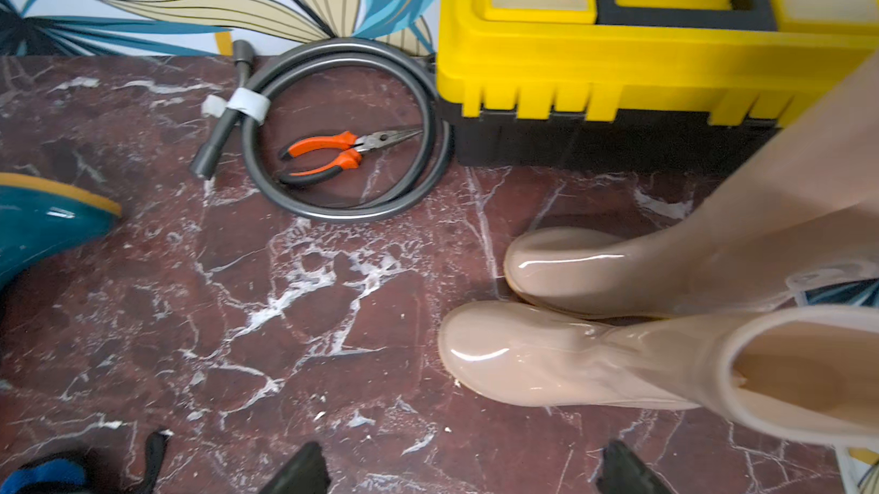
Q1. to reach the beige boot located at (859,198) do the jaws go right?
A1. Yep.

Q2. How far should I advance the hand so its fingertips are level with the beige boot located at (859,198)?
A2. 10.5 centimetres or so.

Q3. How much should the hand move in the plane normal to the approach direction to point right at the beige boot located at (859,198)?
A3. Go 18.9 centimetres to the right and 3.2 centimetres up.

